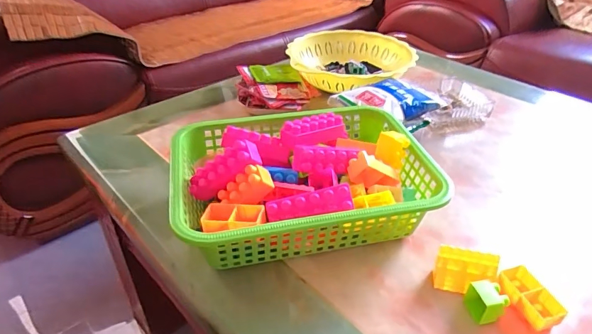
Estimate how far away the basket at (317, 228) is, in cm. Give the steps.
Endpoints: (168, 212), (453, 183)
Physical size ≈ 34.9 cm
Size in pixels = √((453 − 168)² + (212 − 183)²) = 286 px
Focal length ≈ 410 px
Depth = focal length × physical size / size in pixels = 410 × 34.9 / 286 = 50.0 cm
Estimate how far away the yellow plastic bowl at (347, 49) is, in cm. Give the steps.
Endpoints: (298, 72), (408, 43)
Physical size ≈ 22.7 cm
Size in pixels = √((408 − 298)² + (72 − 43)²) = 114 px
Depth = focal length × physical size / size in pixels = 410 × 22.7 / 114 = 81.6 cm
